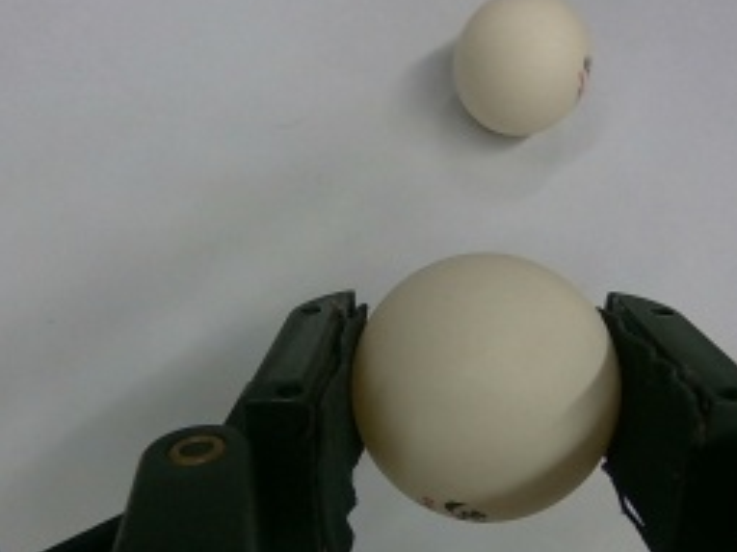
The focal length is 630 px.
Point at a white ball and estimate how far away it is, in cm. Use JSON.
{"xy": [521, 62], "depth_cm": 17.1}
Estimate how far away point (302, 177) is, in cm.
19.2
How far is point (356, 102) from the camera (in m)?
0.20
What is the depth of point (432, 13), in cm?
21.3
